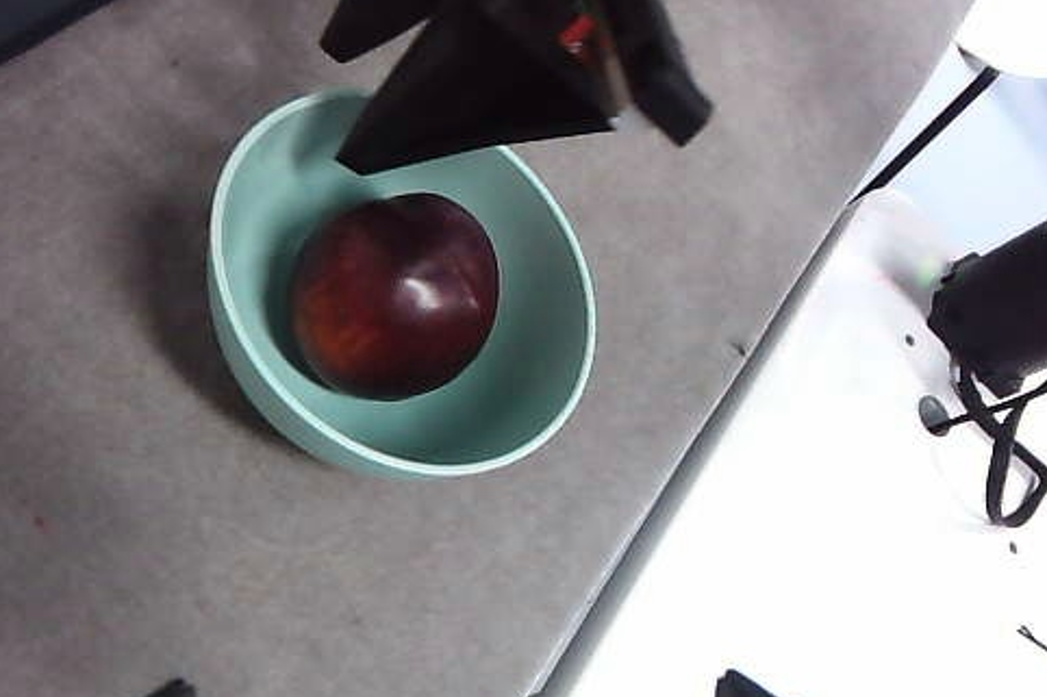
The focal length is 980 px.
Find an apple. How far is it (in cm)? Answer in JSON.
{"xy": [396, 279], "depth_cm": 27.4}
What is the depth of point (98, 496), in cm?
27.8
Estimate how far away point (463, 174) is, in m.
0.318
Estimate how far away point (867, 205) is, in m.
0.476
